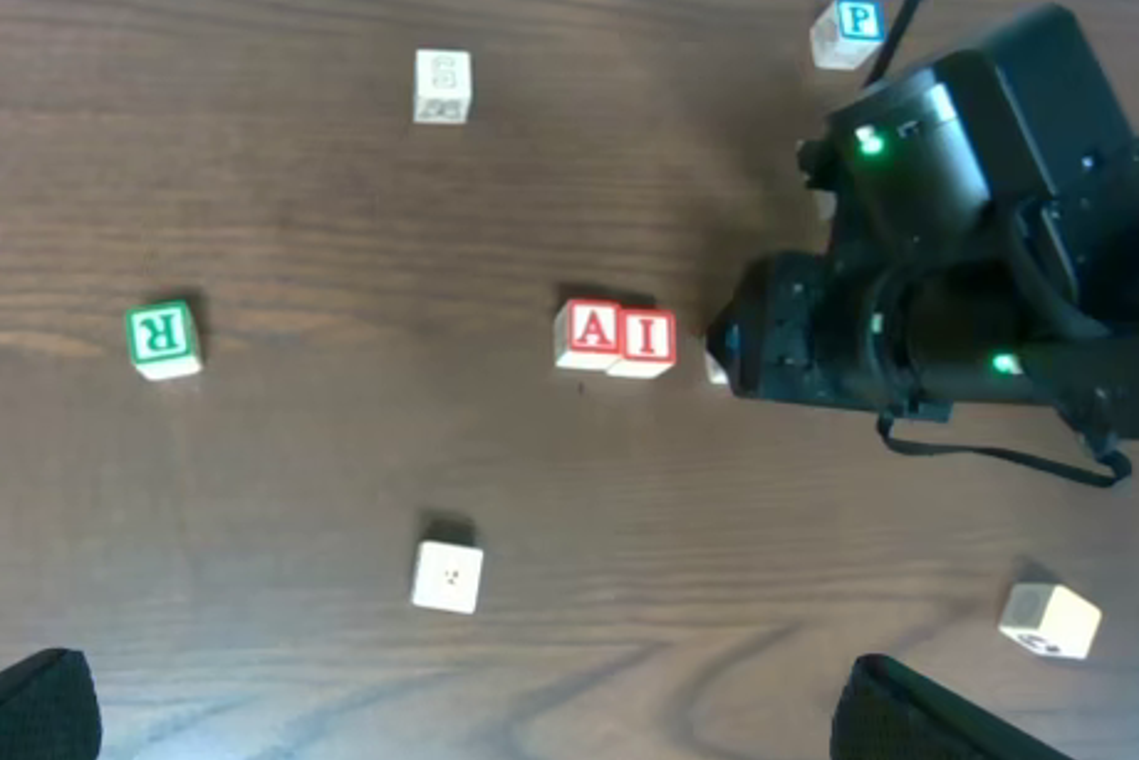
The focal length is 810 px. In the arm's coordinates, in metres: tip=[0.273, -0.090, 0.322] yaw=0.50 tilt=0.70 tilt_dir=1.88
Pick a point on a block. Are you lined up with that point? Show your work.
Block: pixel (595, 335)
Where the gripper would land if it went straight down: (354, 619)
Error right in the picture: about 0.122 m
Error up in the picture: about 0.150 m
Picture right, in the arm's axes = (cos(yaw), sin(yaw)) = (cos(0.50), sin(0.50)) = (0.878, 0.479)
Picture up, in the arm's axes = (-sin(yaw), cos(yaw)) = (-0.479, 0.878)
Move = error right * picture right + error up * picture up = 0.122 * (0.878, 0.479) + 0.150 * (-0.479, 0.878) = (0.035, 0.190) m
Target = tip + move = (0.273, -0.090) + (0.035, 0.190) = (0.308, 0.100) m
Length of the move = sqrt(0.035^2 + 0.190^2) = 0.193 m
Lined up (within 0.02 m)? 0.193 >= 0.02, so no
